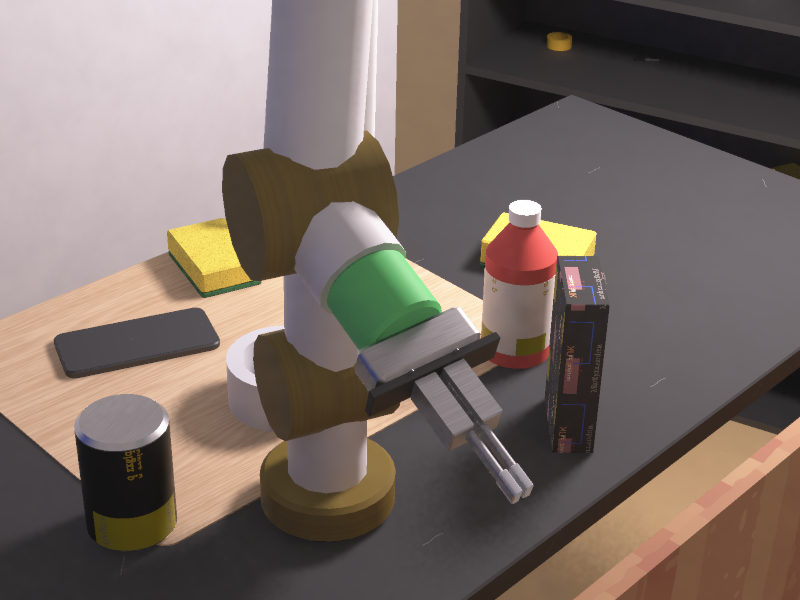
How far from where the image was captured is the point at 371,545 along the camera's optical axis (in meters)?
1.186

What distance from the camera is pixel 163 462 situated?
45.05 inches

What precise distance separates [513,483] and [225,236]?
758 mm

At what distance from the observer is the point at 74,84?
1778mm

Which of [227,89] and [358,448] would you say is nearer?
[358,448]

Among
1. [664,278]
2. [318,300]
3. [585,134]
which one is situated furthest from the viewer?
[585,134]

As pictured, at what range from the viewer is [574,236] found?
156.1 centimetres

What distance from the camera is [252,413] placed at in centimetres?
130.7

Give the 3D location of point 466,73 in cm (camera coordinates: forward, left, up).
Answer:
(267.1, -12.3, 41.8)

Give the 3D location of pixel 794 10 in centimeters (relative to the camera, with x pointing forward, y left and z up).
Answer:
(239.2, -65.3, 47.9)

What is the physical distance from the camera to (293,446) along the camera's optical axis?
1176mm

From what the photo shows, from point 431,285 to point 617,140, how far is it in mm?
441

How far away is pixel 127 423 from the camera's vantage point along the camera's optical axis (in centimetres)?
113.6

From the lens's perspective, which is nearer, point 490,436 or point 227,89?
point 490,436

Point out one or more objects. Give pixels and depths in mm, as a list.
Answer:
- bottle (520, 288): 1355 mm
- phone (135, 342): 1416 mm

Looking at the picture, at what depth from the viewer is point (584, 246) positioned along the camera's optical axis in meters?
1.543

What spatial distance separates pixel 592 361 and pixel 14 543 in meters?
0.505

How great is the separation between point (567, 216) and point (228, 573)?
0.690 m
